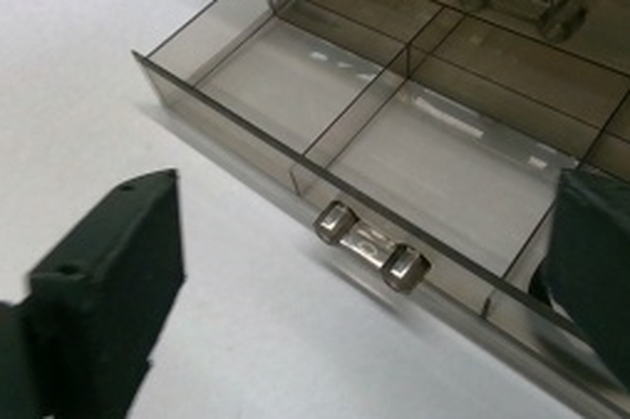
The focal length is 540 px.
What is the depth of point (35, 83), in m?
0.243
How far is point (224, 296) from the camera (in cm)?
17.1
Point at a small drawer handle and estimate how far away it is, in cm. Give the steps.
Position in the image: (346, 231)
Endpoints: (323, 214), (420, 279)
Size in pixels = √((420 − 323)² + (279 − 214)²) = 117 px
Actual size ≈ 3.4 cm
Depth = focal length × actual size / size in pixels = 540 × 3.4 / 117 = 15.7 cm
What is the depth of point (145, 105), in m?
0.226
